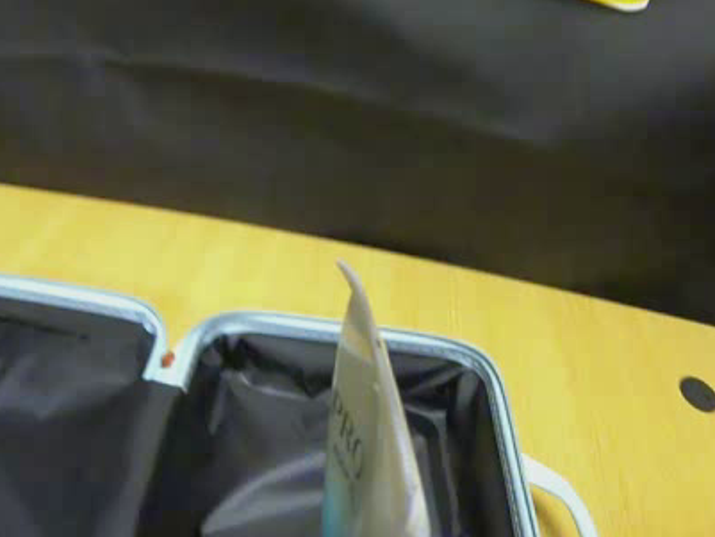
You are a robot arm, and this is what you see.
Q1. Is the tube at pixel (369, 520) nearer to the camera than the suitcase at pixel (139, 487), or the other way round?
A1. tube

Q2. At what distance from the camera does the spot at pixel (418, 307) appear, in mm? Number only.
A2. 535

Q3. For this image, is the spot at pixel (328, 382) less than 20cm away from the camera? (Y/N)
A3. N.

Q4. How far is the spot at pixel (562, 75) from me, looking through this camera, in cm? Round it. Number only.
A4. 46

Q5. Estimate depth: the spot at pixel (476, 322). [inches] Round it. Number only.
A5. 21

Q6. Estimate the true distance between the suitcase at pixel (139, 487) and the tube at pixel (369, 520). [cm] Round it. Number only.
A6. 21

